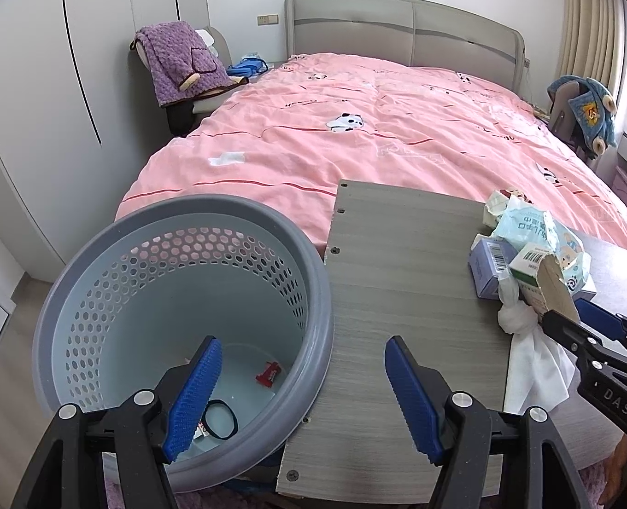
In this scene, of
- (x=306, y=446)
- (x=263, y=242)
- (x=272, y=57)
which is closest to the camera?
(x=306, y=446)

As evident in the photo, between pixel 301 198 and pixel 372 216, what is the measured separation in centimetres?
18.5

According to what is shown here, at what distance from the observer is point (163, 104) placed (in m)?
1.063

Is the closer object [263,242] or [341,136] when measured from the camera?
[263,242]

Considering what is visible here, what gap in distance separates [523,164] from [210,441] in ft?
2.856

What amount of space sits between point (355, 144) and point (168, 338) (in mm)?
497

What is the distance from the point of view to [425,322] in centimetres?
20.0

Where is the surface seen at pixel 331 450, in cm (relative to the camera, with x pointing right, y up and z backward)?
(1.2, -11.6, -13.9)

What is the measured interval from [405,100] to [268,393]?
98.0 cm

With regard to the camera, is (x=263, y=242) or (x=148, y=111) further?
(x=148, y=111)

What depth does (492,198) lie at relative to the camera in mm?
253

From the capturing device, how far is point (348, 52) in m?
1.674

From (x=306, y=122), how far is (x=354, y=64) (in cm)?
114.9

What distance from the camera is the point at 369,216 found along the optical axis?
282 mm

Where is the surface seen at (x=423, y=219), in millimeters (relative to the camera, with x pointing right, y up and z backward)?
(114, 37, -280)

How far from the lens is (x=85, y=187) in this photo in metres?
0.953

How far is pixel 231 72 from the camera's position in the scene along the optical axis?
1.448m

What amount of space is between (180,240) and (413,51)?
2179 millimetres

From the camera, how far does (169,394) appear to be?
0.071 meters

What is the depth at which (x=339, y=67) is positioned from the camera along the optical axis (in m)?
1.316

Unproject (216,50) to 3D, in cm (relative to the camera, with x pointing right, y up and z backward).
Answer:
(-62.6, 139.3, -146.0)

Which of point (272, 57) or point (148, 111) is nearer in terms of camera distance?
point (148, 111)

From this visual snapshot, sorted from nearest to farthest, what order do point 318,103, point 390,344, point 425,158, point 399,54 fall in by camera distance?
1. point 390,344
2. point 425,158
3. point 318,103
4. point 399,54
